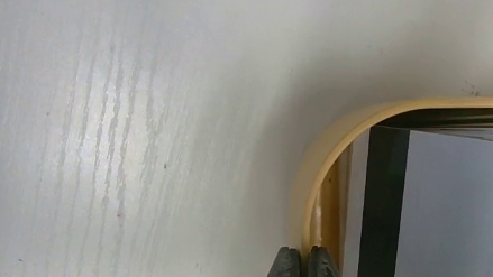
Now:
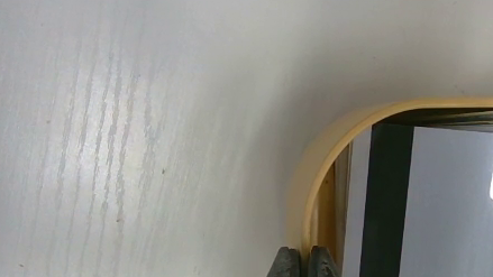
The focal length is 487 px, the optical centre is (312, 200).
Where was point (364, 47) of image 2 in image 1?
[372, 41]
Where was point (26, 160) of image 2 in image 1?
[25, 153]
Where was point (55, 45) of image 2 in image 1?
[55, 35]
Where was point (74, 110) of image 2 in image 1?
[75, 102]
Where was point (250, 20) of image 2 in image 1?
[256, 12]
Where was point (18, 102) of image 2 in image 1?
[17, 93]
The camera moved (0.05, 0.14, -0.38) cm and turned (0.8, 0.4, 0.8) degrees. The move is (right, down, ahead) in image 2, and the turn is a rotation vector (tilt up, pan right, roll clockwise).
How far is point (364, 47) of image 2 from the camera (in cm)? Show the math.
Same point in image 1: (372, 41)
Lens distortion: small
Without the rotation = (372, 41) rotated by (-0.8, -0.4, -0.8) degrees = (366, 48)
Parallax in x = 366 − 364 = 2 px, too small to triangulate
Estimated depth ≈ 17.9 cm
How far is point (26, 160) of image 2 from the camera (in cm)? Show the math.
Same point in image 1: (25, 153)
Lens distortion: small
Without the rotation = (25, 153) rotated by (-0.8, -0.4, -0.8) degrees = (20, 164)
Parallax in x = 20 − 26 = -6 px, too small to triangulate
Estimated depth ≈ 16.3 cm
